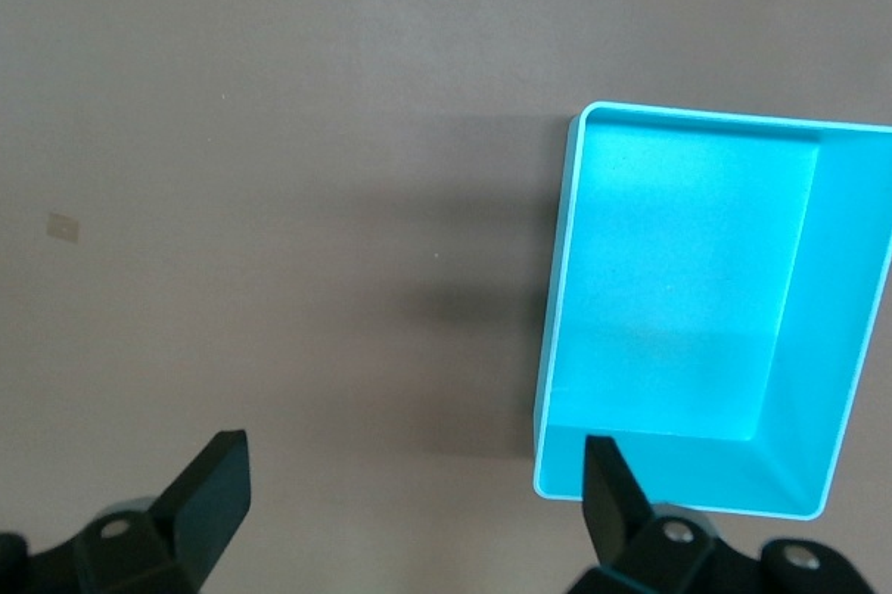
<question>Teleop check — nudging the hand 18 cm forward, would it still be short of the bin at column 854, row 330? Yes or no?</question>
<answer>yes</answer>
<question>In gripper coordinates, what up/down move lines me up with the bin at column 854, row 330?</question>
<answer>down 4.0 cm</answer>
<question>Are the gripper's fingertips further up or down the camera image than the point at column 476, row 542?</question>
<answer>up</answer>
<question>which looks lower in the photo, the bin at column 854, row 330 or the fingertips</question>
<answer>the fingertips</answer>
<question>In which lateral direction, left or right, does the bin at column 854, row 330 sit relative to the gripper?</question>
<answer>right</answer>
